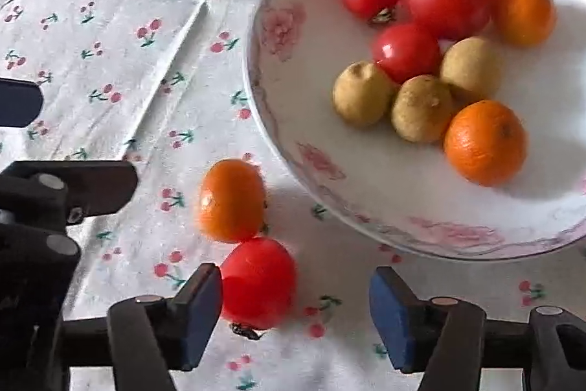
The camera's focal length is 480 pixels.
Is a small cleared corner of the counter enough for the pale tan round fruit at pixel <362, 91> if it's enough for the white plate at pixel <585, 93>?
Yes
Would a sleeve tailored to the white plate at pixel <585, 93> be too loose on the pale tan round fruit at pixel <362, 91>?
Yes
